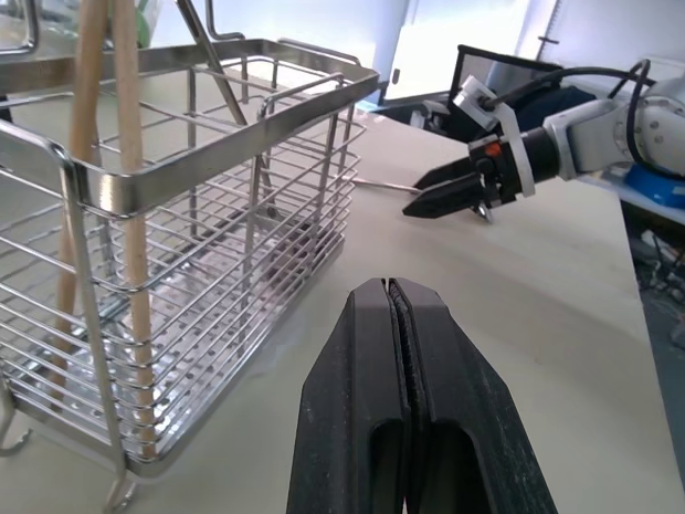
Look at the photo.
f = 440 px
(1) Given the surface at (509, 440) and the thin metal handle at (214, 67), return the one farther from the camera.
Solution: the thin metal handle at (214, 67)
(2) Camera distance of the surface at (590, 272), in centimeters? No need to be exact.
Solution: 41 centimeters
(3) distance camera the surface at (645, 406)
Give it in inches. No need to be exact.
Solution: 11 inches
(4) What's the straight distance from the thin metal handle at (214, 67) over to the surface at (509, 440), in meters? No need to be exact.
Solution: 0.24 meters
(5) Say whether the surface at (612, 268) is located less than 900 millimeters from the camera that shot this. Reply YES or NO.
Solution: YES
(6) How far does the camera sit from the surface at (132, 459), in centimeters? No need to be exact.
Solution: 17 centimeters
